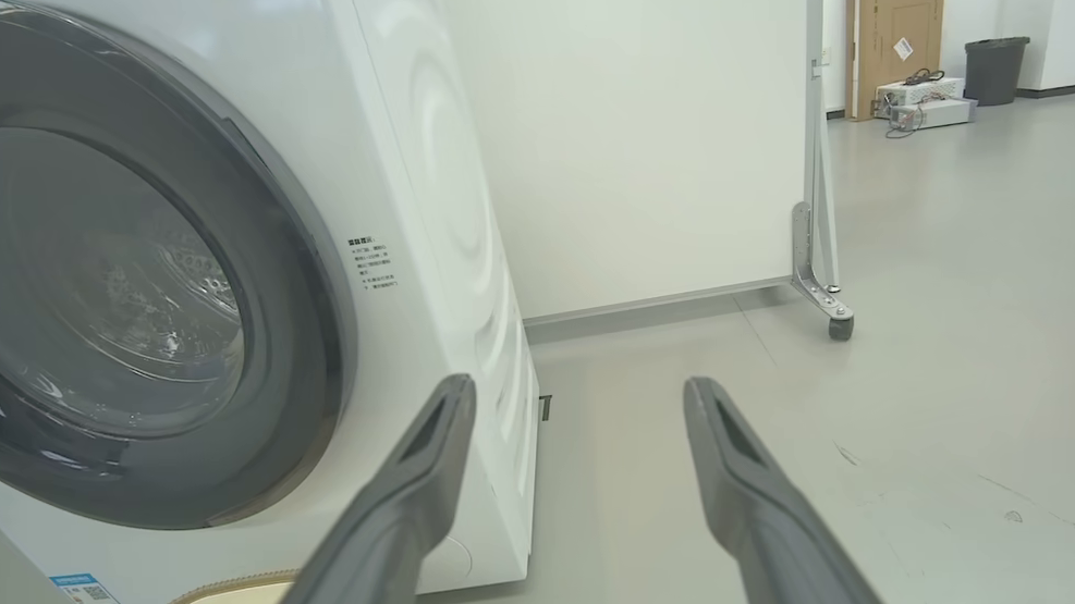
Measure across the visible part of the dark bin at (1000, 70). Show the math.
Actual size ≈ 22.4 cm
Opposite edges: (967, 70), (1020, 71)
Size in the image = √((1020 − 967)² + (71 − 70)²) = 53 px
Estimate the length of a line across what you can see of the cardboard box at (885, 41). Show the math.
Actual size ≈ 45.3 cm
Opposite edges: (846, 41), (940, 43)
Size in the image = √((940 − 846)² + (43 − 41)²) = 94 px
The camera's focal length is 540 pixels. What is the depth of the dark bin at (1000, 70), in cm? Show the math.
Depth = focal length × actual size ÷ size in the image = 540 × 22.4 ÷ 53 = 228.2 cm
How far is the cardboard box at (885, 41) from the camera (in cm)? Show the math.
Depth = focal length × actual size ÷ size in the image = 540 × 45.3 ÷ 94 = 260.2 cm
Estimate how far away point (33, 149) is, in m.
0.389
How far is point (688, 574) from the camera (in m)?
0.612
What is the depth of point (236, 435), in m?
0.470
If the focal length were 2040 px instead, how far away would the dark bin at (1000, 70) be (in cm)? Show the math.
Depth = focal length × actual size ÷ size in the image = 2040 × 22.4 ÷ 53 = 862.2 cm
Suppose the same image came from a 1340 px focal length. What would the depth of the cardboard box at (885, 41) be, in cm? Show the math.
Depth = focal length × actual size ÷ size in the image = 1340 × 45.3 ÷ 94 = 645.8 cm
